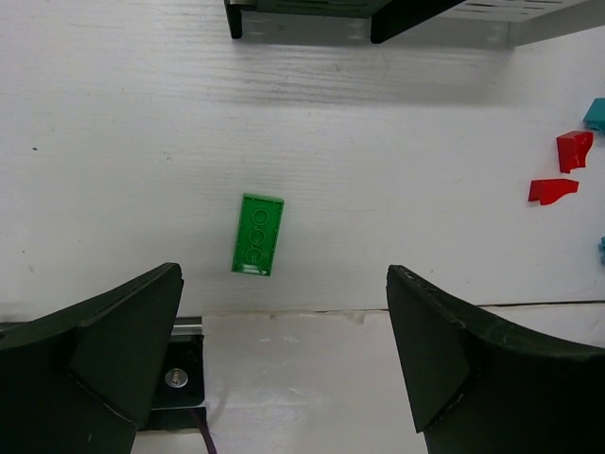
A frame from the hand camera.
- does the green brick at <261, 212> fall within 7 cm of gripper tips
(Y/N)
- N
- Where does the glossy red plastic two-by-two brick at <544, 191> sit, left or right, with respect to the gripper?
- Looks like right.
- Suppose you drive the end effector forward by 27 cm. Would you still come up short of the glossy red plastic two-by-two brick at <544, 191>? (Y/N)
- N
